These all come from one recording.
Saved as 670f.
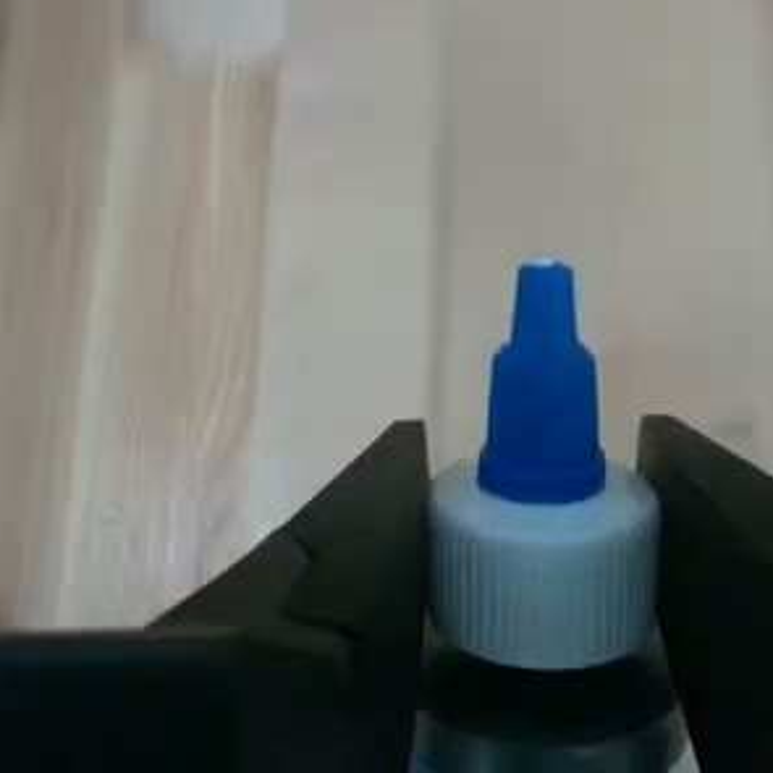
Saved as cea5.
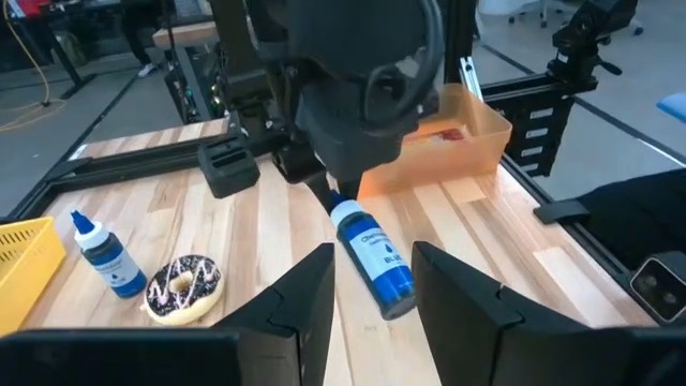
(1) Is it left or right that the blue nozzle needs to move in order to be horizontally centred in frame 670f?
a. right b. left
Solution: b.
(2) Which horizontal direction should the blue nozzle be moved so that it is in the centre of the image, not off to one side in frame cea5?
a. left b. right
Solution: b.
